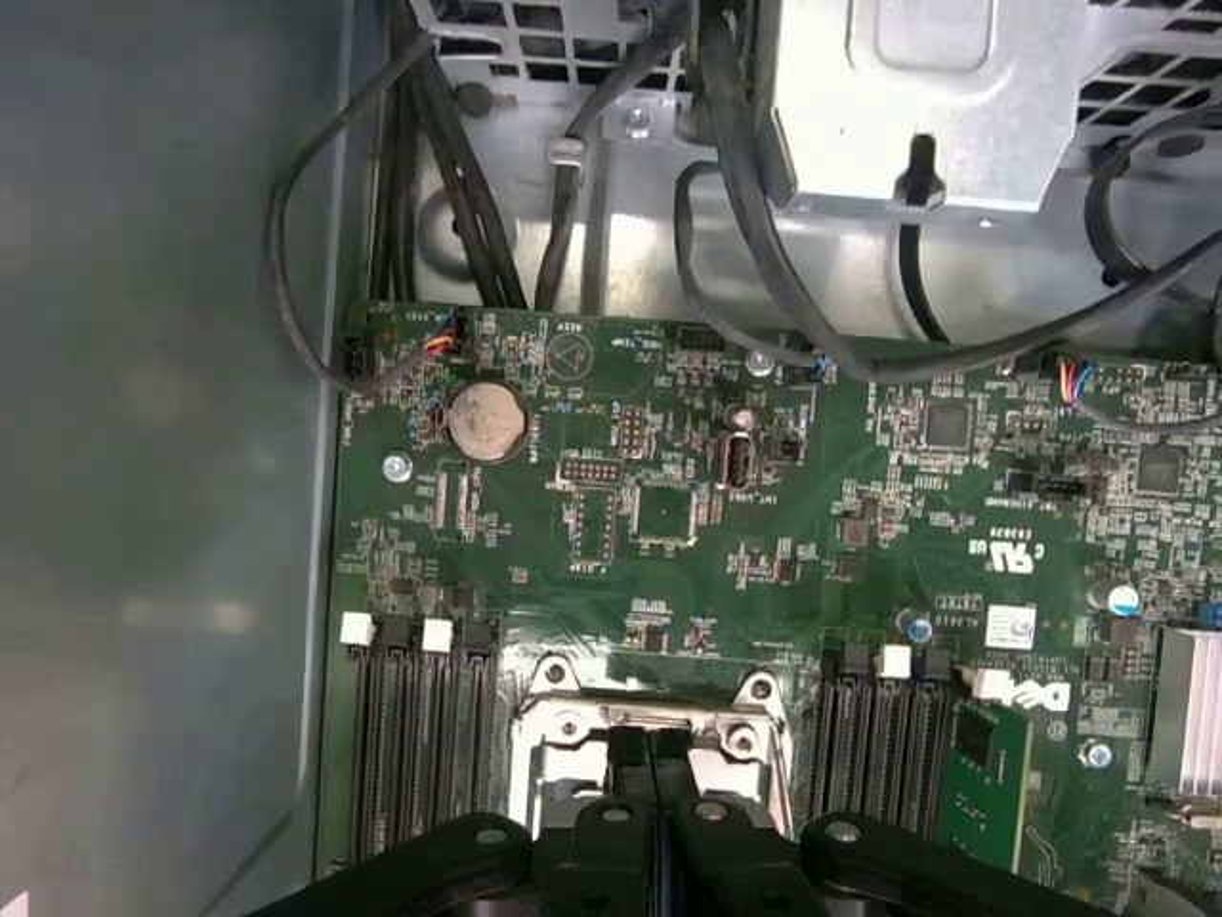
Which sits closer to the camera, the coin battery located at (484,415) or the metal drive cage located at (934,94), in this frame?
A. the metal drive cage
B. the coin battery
A. the metal drive cage
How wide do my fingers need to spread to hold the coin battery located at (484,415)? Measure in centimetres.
2.0 cm
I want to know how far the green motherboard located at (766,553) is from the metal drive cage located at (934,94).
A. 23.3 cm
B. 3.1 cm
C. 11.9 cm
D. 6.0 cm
C. 11.9 cm
